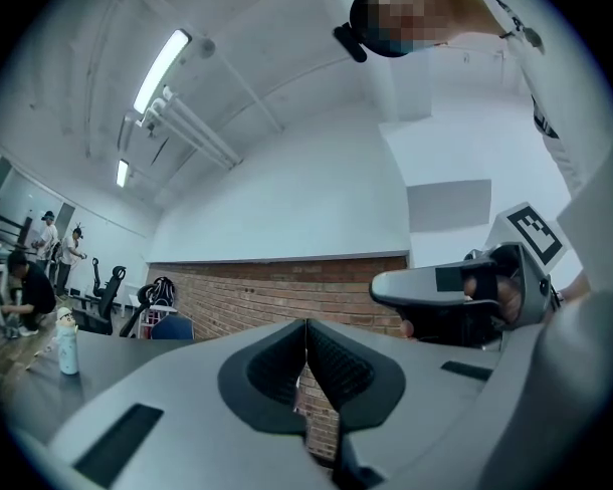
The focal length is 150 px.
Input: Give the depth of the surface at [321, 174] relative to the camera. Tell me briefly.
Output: Around 1130 mm.
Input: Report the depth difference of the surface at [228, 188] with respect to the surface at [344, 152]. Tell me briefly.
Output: Around 621 mm deeper.
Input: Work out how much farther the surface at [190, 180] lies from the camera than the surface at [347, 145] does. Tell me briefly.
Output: Around 1414 mm deeper.
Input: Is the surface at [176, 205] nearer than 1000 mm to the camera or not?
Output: no
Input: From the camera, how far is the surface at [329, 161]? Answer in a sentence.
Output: I'd say 1148 mm.
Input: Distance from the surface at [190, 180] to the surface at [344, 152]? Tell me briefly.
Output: Around 3111 mm.
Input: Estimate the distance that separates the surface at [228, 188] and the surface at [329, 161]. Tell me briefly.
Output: About 1313 mm.
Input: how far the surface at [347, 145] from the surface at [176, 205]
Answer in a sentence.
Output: That's roughly 3748 mm.
